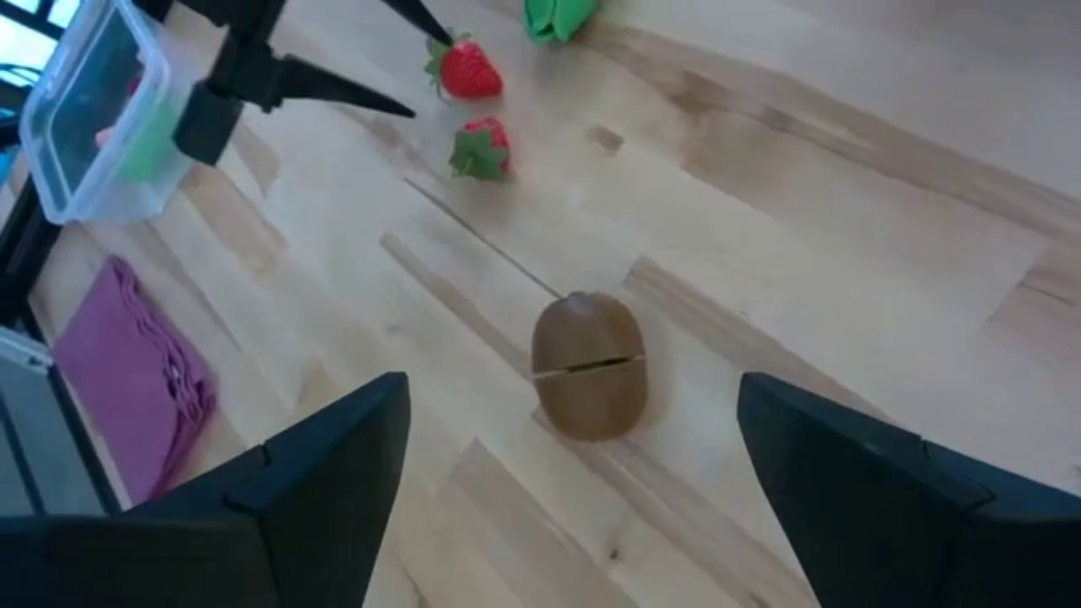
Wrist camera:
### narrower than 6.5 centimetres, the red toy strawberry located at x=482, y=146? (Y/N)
Y

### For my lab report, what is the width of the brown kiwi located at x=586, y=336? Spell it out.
Five centimetres

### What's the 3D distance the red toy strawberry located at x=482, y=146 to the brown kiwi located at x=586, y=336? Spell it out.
Thirteen centimetres

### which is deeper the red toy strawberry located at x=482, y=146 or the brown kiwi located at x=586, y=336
The red toy strawberry

